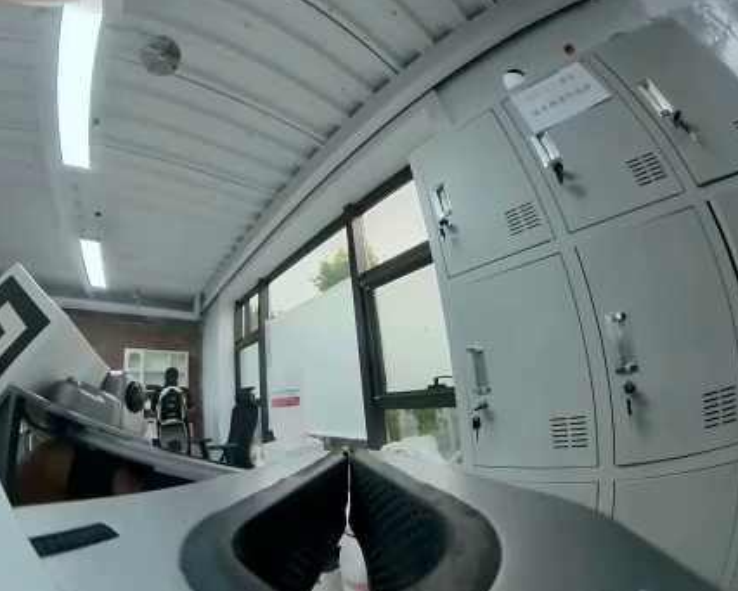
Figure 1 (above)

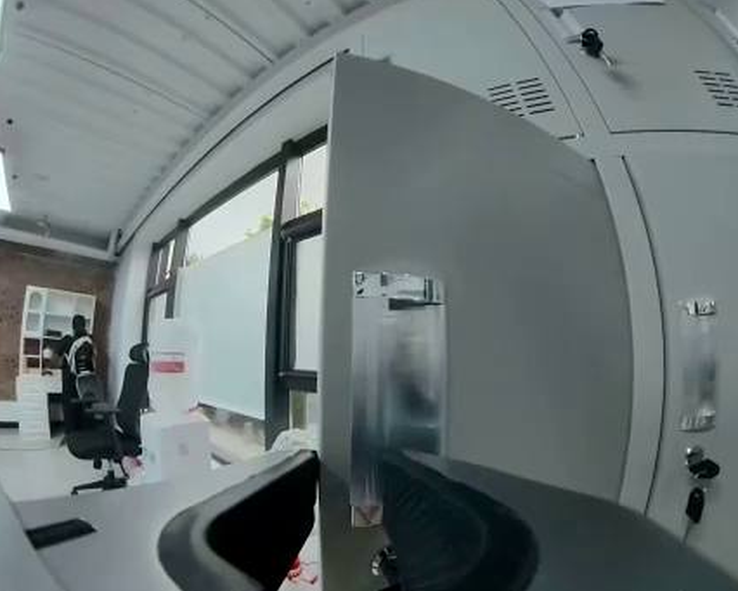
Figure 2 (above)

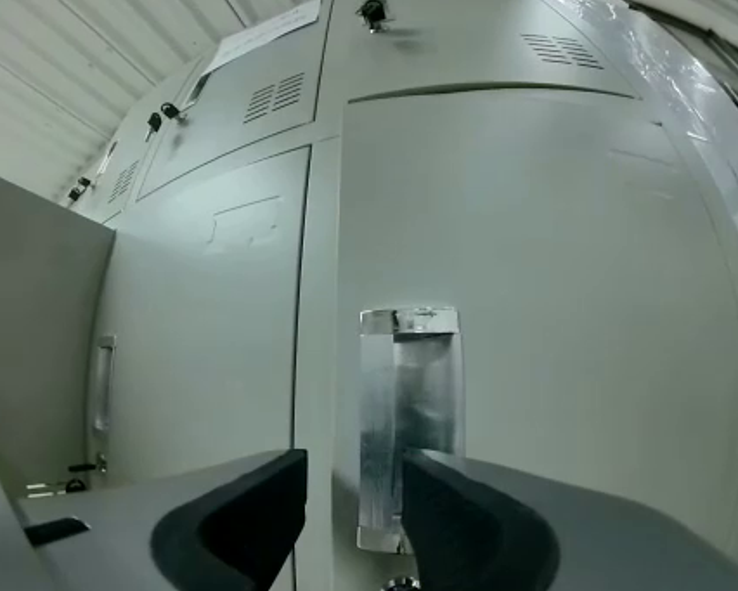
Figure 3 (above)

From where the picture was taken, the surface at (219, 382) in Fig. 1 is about 10 feet away.
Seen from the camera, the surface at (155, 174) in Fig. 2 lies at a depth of 7 feet.
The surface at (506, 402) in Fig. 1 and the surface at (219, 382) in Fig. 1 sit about 12 feet from each other.
